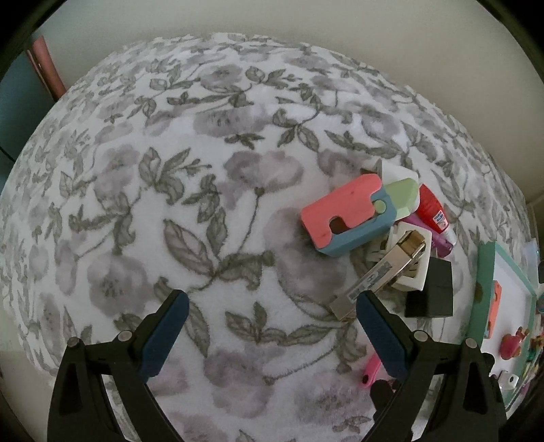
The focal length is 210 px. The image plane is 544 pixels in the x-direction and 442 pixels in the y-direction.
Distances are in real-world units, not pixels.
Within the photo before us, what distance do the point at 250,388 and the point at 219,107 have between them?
27.3cm

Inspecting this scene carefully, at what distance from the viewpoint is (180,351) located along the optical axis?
0.425 feet

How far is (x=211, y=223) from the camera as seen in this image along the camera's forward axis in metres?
0.16

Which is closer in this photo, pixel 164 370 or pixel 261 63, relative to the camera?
pixel 164 370

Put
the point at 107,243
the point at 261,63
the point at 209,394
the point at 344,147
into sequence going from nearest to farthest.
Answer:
the point at 209,394 → the point at 107,243 → the point at 344,147 → the point at 261,63

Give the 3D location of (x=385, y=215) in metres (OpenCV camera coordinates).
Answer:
(0.084, -0.014, 0.139)

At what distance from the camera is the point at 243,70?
0.747 feet

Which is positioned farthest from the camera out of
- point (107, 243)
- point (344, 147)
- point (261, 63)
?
point (261, 63)

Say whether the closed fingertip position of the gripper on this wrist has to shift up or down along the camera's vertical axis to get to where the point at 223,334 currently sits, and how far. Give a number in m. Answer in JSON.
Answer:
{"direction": "down", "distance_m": 0.038}

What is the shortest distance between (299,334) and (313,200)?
0.11 m

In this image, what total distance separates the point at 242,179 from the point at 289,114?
87mm

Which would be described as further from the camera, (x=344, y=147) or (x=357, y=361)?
(x=344, y=147)

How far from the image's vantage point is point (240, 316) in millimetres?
141

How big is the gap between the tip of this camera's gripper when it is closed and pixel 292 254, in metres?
0.04

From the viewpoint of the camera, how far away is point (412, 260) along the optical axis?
0.12 meters

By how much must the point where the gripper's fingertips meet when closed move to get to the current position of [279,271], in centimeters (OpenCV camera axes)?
(0.7, -0.7, 2.2)

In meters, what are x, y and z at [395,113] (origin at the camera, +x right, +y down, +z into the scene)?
(0.175, -0.169, 0.220)

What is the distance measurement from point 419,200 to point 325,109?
0.13 meters

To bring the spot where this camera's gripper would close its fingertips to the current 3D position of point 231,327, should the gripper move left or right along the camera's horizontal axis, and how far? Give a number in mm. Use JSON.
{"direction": "left", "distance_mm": 28}

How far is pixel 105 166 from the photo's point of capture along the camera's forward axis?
0.555ft

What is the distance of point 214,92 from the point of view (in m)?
0.21

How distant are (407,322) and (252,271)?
14.5 cm

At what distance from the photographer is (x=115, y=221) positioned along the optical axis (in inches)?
6.08

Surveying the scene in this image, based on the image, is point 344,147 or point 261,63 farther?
point 261,63

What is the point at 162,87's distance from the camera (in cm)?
21.5

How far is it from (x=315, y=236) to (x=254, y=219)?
5.0 centimetres

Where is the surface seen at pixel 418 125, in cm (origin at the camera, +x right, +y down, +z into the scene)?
(21.4, -15.8, 21.9)
